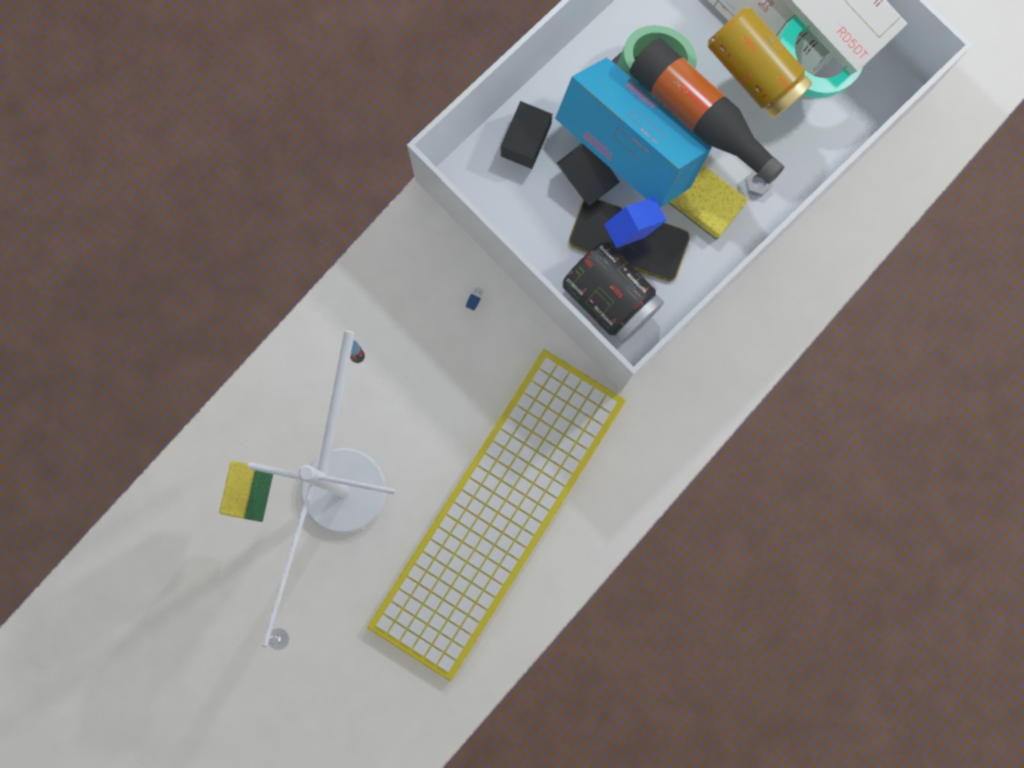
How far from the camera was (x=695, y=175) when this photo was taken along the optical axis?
1.874 meters

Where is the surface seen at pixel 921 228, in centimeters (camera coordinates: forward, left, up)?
(260.9, -74.1, 28.1)

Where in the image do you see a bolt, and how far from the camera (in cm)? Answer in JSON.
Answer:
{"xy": [279, 639], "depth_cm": 155.1}

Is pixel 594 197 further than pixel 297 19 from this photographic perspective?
No

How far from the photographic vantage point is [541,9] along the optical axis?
8.721 ft

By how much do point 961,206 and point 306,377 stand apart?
1326mm

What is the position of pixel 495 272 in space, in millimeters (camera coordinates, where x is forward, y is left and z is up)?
(1946, 22, 150)

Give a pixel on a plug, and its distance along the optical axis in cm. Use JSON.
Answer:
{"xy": [474, 298], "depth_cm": 193.4}

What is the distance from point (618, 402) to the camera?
6.268 feet

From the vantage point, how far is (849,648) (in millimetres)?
2515

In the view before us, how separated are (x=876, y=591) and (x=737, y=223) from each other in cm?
88.2

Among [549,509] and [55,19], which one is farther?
[55,19]

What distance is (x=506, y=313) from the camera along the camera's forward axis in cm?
193.9

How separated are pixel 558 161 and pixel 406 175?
74.1 centimetres

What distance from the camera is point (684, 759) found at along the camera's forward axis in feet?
8.168

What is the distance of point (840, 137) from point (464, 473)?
68.7cm

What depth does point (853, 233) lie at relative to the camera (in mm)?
1955

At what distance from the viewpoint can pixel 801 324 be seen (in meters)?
1.939

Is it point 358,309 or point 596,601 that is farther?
point 596,601
